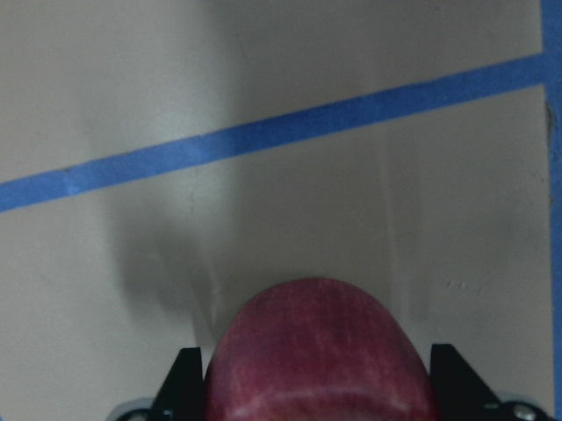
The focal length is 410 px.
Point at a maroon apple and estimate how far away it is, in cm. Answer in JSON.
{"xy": [313, 351], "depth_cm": 12.0}
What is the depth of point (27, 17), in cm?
12.3
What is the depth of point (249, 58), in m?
0.129
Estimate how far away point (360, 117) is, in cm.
13.6
